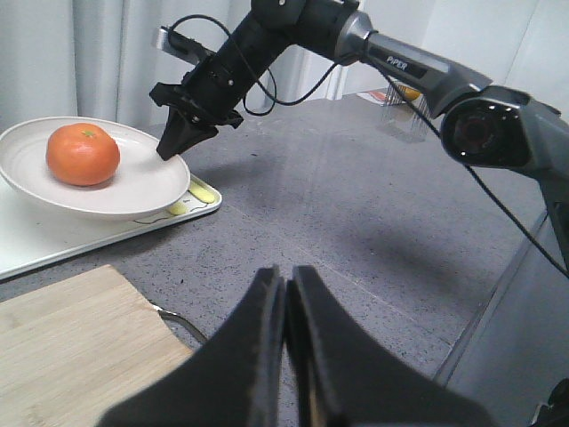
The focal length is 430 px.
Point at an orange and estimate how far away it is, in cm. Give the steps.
Location: (82, 155)
Edges: (83, 123), (83, 185)
Span in the image = 185 - 123 = 62 px
Real span ≈ 6.6 cm
Depth = focal length * real span / span in the image = 430 * 6.6 / 62 = 45.8 cm
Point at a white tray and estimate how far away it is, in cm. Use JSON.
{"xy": [38, 237], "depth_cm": 46.9}
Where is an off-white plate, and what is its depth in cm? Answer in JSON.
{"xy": [147, 182], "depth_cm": 52.7}
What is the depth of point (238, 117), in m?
0.593
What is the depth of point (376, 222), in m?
0.653
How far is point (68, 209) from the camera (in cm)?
41.2
